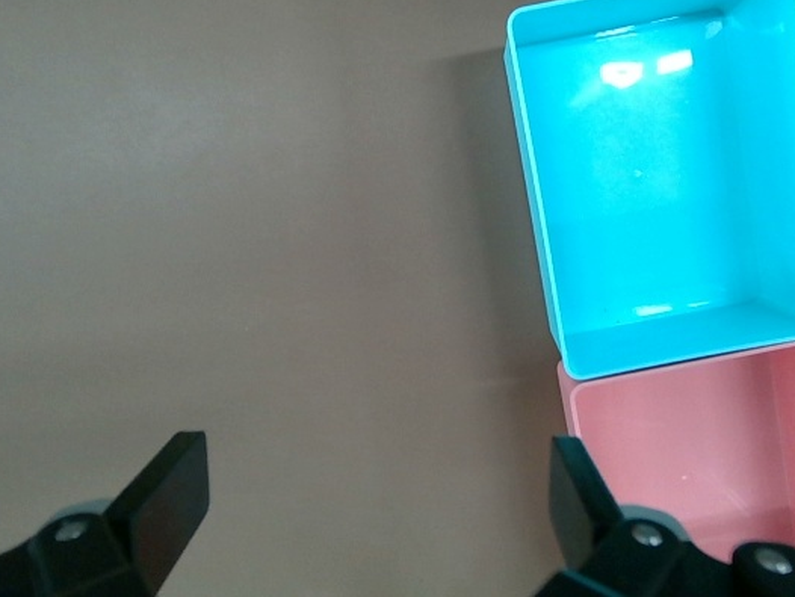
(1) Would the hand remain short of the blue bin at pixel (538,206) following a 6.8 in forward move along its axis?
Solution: Yep.
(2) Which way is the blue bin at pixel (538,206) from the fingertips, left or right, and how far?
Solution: Close to 4.5 in to the right.
